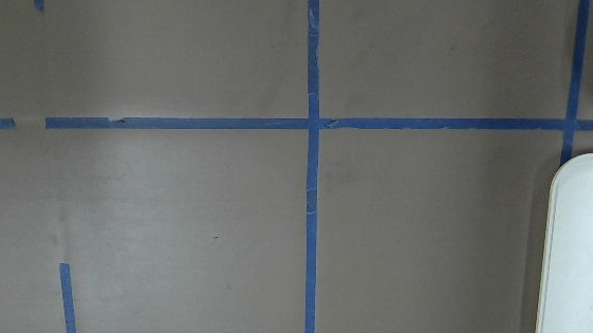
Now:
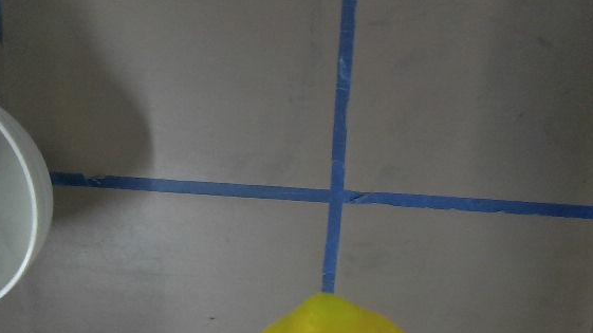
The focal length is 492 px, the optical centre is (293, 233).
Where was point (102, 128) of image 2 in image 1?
[123, 78]
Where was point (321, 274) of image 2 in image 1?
[305, 191]
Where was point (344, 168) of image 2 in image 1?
[318, 99]
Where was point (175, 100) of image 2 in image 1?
[182, 52]
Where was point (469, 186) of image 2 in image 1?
[418, 108]
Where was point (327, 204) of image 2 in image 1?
[306, 130]
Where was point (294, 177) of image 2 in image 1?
[278, 109]
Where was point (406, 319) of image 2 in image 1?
[378, 227]
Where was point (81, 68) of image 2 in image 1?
[107, 30]
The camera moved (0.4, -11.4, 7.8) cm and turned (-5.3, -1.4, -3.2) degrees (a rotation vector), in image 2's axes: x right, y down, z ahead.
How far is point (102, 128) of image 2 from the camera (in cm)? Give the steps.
Same point in image 1: (123, 78)
Lens distortion: small
Corrected for the turn = (123, 78) rotated by (5.3, 1.4, 3.2) degrees = (141, 19)
Disparity in y = 19 - 128 = -109 px
Pixels from centre = 19 - 233 = -214 px
Depth = (focal length * move down - pixels from centre * move ahead) / disparity = (492 * (-11.4) - (-214) * 7.8) / (-109) = (-5608.8 - (-1669.2)) / (-109) = -3939.6 / (-109) = 36.1 cm
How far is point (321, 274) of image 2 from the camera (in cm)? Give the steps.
Same point in image 1: (305, 191)
Lens distortion: small
Corrected for the turn = (305, 191) rotated by (5.3, 1.4, 3.2) degrees = (321, 146)
Disparity in y = 146 - 274 = -128 px
Pixels from centre = 146 - 233 = -87 px
Depth = (focal length * move down - pixels from centre * move ahead) / disparity = (492 * (-11.4) - (-87) * 7.8) / (-128) = (-5608.8 - (-678.6)) / (-128) = -4930.2 / (-128) = 38.5 cm
